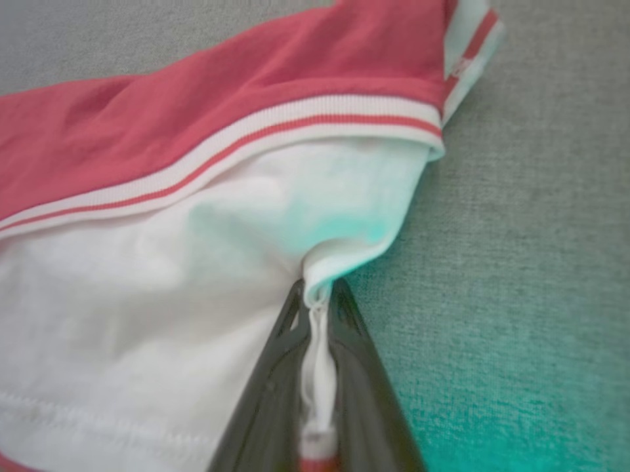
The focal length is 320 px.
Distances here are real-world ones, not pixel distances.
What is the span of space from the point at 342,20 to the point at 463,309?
0.308ft

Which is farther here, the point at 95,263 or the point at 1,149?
the point at 1,149

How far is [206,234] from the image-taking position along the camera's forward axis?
9.1 cm

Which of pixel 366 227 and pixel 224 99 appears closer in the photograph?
pixel 366 227

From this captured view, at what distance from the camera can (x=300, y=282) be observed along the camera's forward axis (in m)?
0.091

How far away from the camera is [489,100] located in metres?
0.106

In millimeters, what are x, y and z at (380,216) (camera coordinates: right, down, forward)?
(18, -5, 88)

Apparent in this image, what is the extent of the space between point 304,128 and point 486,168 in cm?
5.5

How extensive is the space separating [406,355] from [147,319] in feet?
0.246

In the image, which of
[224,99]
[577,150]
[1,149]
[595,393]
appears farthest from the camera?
[1,149]

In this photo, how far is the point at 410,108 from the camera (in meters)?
0.092

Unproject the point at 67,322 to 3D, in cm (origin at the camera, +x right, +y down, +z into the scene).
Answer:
(-7.6, 2.6, 9.6)

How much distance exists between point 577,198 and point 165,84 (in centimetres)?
14.0

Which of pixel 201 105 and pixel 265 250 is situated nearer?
pixel 265 250

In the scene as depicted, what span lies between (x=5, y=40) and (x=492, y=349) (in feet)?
1.191

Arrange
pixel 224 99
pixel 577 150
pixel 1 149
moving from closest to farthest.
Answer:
pixel 577 150 → pixel 224 99 → pixel 1 149

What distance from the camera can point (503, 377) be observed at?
0.078 metres

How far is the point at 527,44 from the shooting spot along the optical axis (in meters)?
0.111

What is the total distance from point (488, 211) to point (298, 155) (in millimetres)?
57

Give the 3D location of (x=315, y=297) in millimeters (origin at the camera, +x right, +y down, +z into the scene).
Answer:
(0, 17, 85)

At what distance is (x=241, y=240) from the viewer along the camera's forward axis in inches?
3.60

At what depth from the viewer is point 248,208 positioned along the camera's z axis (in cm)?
8.9

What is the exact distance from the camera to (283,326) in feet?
0.263
